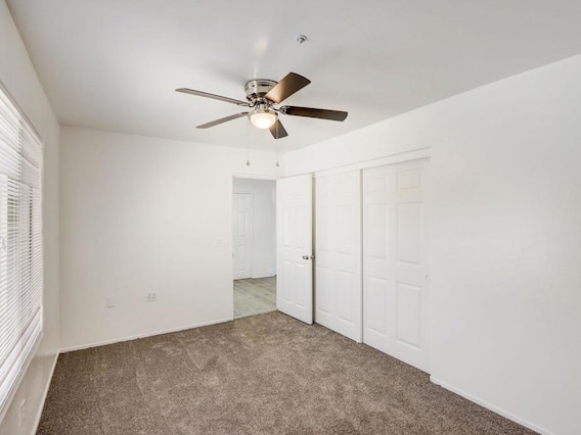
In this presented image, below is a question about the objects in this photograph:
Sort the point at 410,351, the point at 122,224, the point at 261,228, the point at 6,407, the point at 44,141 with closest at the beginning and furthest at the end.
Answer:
1. the point at 6,407
2. the point at 44,141
3. the point at 410,351
4. the point at 122,224
5. the point at 261,228

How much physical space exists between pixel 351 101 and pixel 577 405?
268 centimetres

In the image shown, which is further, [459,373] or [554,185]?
[459,373]

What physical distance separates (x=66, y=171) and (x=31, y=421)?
8.09 ft

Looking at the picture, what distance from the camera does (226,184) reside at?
4485mm

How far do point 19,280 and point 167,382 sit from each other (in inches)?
59.4

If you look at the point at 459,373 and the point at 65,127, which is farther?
the point at 65,127

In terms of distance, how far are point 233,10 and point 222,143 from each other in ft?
9.16

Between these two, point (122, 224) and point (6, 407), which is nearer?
point (6, 407)

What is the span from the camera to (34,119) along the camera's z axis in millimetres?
2188

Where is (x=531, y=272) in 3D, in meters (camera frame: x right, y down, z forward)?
(1.69, 0.38, 2.19)

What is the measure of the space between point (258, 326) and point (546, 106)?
3739 mm

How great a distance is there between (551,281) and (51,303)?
4.02 m

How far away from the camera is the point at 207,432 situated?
2.16 metres

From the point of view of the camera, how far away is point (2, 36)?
1.50 m

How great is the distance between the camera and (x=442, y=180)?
9.05 ft

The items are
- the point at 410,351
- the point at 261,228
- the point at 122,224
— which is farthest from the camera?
the point at 261,228

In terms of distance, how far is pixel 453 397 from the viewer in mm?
2542

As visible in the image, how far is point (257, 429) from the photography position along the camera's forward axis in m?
2.18

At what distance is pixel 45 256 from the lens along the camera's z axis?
8.72 feet

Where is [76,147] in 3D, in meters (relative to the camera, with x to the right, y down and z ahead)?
(-2.39, -0.78, 3.56)

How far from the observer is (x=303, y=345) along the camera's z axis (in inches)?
140

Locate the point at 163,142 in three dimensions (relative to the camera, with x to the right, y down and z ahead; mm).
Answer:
(-1618, -956, 4034)
